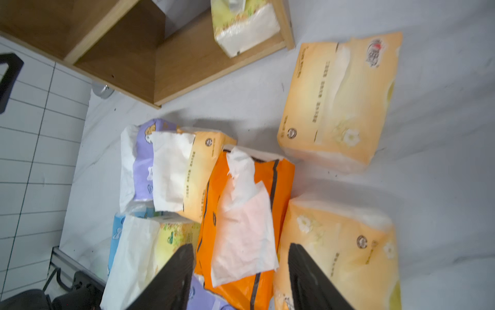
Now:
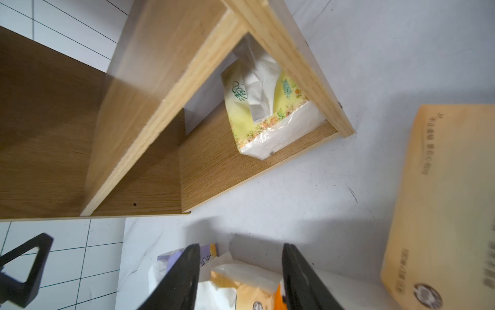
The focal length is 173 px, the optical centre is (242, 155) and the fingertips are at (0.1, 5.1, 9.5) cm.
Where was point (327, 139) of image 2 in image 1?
[277, 47]
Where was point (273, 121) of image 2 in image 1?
[244, 17]
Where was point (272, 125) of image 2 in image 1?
[242, 20]
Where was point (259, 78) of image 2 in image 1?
out of view
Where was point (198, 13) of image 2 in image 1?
out of view
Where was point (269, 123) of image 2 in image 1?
[241, 17]
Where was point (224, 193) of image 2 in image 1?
[194, 89]
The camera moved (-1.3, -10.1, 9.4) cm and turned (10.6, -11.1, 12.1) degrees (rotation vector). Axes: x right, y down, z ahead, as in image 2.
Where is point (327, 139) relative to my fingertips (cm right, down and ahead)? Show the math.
Same point in image 1: (277, 47)
Lens distortion: small, but non-square pixels can throw off triangulation
Estimated depth: about 18.9 cm
Right of the camera = (x - centre x) * depth / focal length = (327 - 242) * 18.9 / 173 = 9.3 cm
Down from the camera = (y - centre y) * depth / focal length = (139 - 155) * 18.9 / 173 = -1.7 cm
Offset = (right, down, depth) - fingertips = (9.3, -1.7, 18.9) - (0.1, 5.1, 9.5) = (9.2, -6.8, 9.4) cm
Would closing now pinch that exact spot? no
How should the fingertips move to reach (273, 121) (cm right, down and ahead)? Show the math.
Same point in image 1: (244, 17)
Lens distortion: small, but non-square pixels can throw off triangulation
Estimated depth: about 16.3 cm
Right of the camera: about 3.0 cm
Down from the camera: about -3.0 cm
Offset = (right, down, depth) - fingertips = (3.0, -3.0, 16.3) - (0.1, 5.1, 9.5) = (2.9, -8.1, 6.8) cm
Would closing now pinch that exact spot? no
